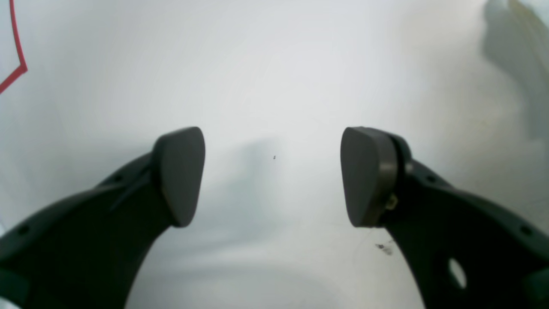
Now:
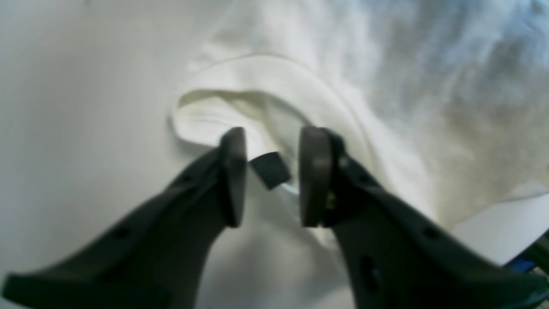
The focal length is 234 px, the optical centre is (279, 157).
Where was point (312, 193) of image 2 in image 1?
on the gripper
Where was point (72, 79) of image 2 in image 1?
out of view
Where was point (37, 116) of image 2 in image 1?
out of view
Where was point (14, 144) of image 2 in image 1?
out of view
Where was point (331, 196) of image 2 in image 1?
on the gripper
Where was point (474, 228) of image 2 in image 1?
out of view
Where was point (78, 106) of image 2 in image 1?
out of view
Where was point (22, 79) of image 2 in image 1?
out of view
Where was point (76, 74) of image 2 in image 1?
out of view
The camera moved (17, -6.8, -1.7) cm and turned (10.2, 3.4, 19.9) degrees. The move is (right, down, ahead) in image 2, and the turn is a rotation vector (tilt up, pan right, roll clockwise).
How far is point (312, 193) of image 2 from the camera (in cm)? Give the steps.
Same point in image 1: it moves with the camera, so can't triangulate
Estimated depth ≈ 8.8 cm
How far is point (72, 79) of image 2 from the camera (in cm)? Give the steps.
Same point in image 1: out of view, so can't triangulate
Estimated depth ≈ 18.6 cm
